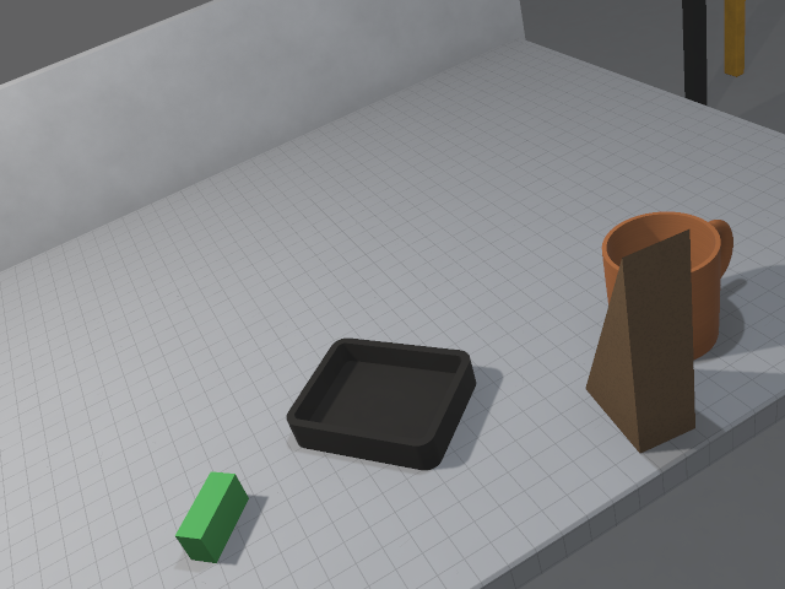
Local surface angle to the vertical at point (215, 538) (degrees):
0
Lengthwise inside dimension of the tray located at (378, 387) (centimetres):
11.8
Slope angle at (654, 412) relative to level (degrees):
90
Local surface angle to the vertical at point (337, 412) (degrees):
90
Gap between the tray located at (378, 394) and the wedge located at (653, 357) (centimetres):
9.0
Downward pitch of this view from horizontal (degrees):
36
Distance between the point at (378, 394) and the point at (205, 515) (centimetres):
17.3
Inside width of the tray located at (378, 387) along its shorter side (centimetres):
9.1
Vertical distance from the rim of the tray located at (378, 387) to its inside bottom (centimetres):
2.2
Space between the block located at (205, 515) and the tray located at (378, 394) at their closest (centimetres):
5.9
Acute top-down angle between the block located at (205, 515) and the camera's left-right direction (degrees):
73
